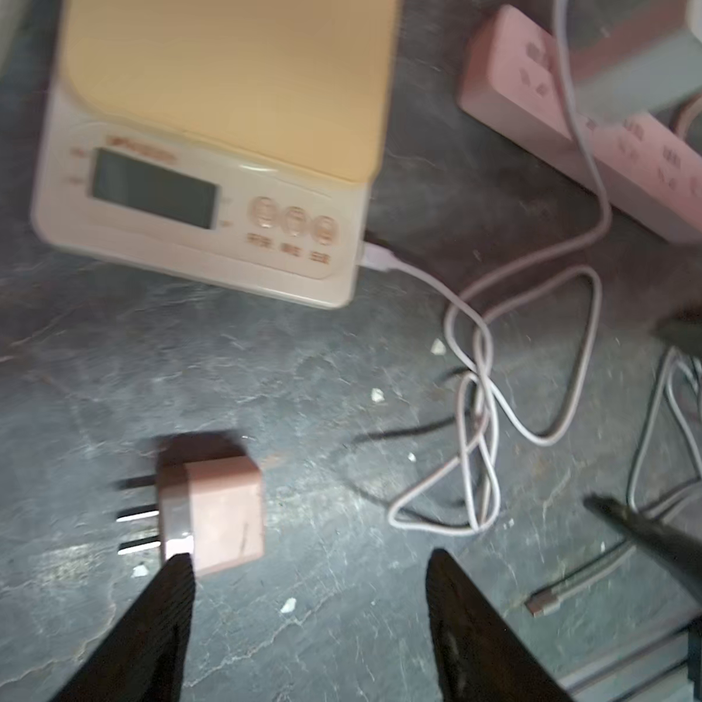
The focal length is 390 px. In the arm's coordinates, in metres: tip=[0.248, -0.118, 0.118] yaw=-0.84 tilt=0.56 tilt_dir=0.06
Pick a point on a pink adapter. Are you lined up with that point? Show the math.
Pink adapter: at (217, 516)
Spot straight below the gripper: (235, 457)
Offset right in the image ~ -0.010 m
Offset up in the image ~ -0.019 m
Image right, in the arm's axes = (cos(yaw), sin(yaw)) = (cos(-0.84), sin(-0.84)) = (0.667, -0.745)
Image up, in the arm's axes = (-sin(yaw), cos(yaw)) = (0.745, 0.667)
Move = offset right * image right + offset up * image up = -0.010 * (0.667, -0.745) + (-0.019) * (0.745, 0.667) = (-0.021, -0.005) m
New position = tip + move = (0.248, -0.118) + (-0.021, -0.005) = (0.227, -0.123) m
Length of the move = sqrt((-0.021)**2 + (-0.005)**2) = 0.022 m
Lined up (within 0.02 m)? 0.022 >= 0.02, so no
